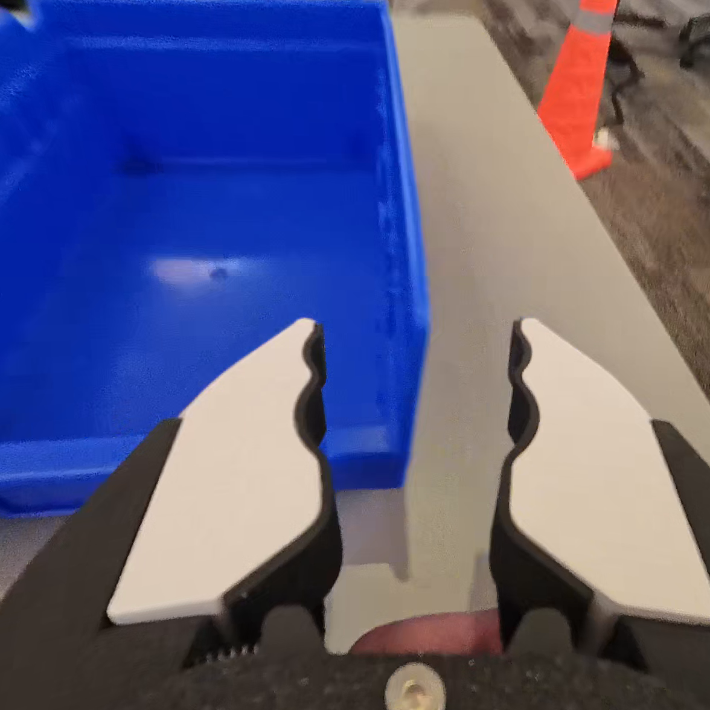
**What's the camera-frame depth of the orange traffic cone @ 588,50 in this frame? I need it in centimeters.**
139 centimeters

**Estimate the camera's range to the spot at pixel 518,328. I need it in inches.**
5 inches

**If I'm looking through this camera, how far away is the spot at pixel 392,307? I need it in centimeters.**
19 centimeters

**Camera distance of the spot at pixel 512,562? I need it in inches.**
3 inches

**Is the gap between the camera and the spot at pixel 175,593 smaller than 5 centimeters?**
no

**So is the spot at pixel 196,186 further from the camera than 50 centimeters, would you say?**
no

